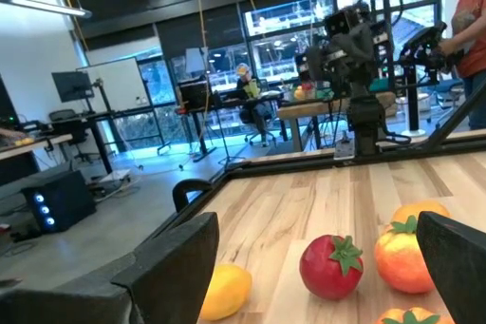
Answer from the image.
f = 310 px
Which way, left or right, should you tell someone standing behind the camera and facing the same way to turn so the red fruit at (329, 261) is straight ahead?
a: left b: right
=> b
From the camera's view, which way should the gripper move to get away from the green leafy cap at (346, 253): left or right?
a: left b: right
=> a
To grab the green leafy cap at (346, 253), should the operator jog the gripper to the left or right, as seen in the camera image?
a: right b: left
=> a
